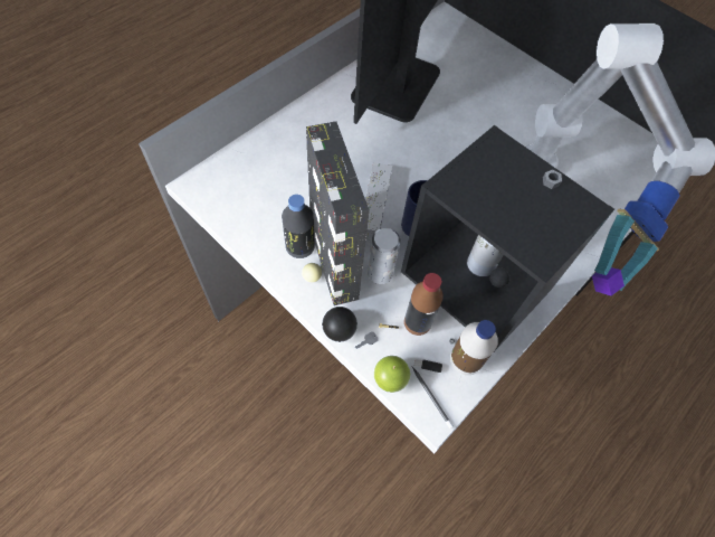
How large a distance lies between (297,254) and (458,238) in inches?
13.47

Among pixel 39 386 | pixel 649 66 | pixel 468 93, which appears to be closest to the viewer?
pixel 649 66

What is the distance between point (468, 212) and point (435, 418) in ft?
1.26

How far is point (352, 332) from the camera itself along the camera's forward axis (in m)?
1.02

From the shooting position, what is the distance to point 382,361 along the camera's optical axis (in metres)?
0.98

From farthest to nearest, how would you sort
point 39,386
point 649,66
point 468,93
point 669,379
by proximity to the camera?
point 669,379 > point 39,386 > point 468,93 > point 649,66

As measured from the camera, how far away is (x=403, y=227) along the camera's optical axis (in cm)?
117.1

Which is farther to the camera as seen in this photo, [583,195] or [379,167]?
[379,167]

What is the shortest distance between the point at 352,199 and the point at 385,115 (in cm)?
57.8

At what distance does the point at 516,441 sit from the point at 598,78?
1143mm

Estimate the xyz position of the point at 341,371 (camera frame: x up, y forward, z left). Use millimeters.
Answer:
(-335, 1779, 53)

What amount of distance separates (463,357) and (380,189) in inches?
16.25

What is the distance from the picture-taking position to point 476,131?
133.3cm

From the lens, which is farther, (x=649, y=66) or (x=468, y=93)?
(x=468, y=93)

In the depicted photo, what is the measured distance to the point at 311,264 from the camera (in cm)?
108.8

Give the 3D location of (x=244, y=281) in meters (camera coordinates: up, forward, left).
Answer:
(-0.042, 1.789, 0.370)

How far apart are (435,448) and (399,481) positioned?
731mm

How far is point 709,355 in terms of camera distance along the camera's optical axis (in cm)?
187.1

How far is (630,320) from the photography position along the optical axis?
6.299ft

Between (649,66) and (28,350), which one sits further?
(28,350)

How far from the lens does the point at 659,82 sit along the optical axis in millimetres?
901

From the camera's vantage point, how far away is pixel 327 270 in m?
1.05

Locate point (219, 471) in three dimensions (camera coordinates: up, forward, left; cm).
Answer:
(-59.7, 161.5, 40.6)
